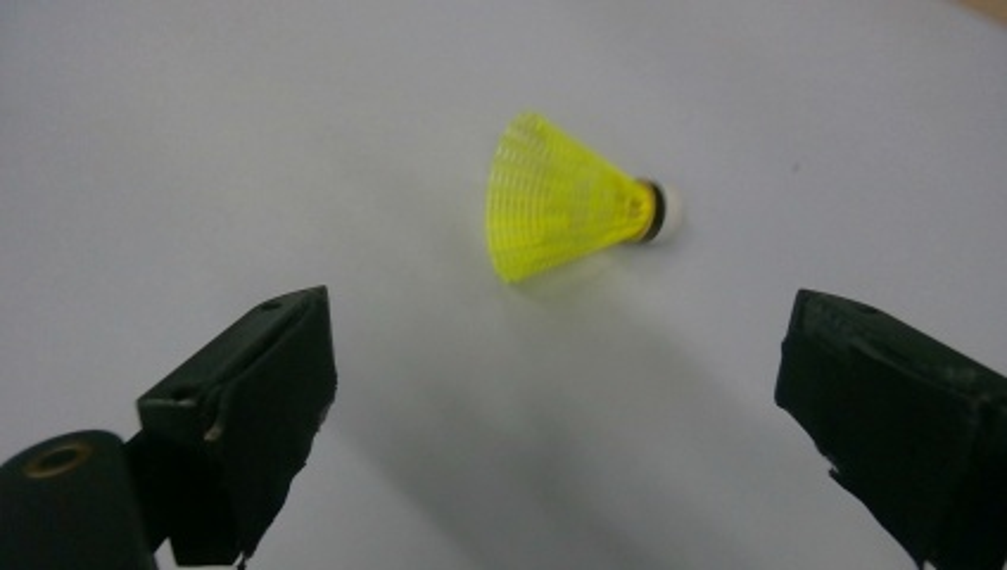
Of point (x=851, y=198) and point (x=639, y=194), point (x=851, y=198) is lower.
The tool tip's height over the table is 0.094 metres.
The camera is 0.199 metres above the table.
